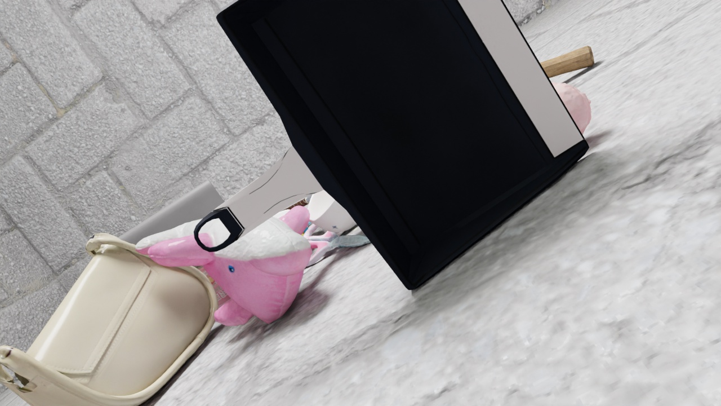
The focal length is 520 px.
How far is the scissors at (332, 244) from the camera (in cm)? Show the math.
Opposite edges: (307, 265), (369, 241)
Real size across the line of sight ≈ 8.4 cm
Apparent size = √((369 - 307)² + (265 - 241)²) = 66 px
Distance from the camera = focal length × real size / apparent size = 520 × 8.4 / 66 = 66.2 cm
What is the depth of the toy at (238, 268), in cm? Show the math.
Opposite edges: (135, 245), (309, 220)
Real size across the line of sight ≈ 19.7 cm
Apparent size = √((309 - 135)² + (245 - 220)²) = 176 px
Distance from the camera = focal length × real size / apparent size = 520 × 19.7 / 176 = 58.2 cm
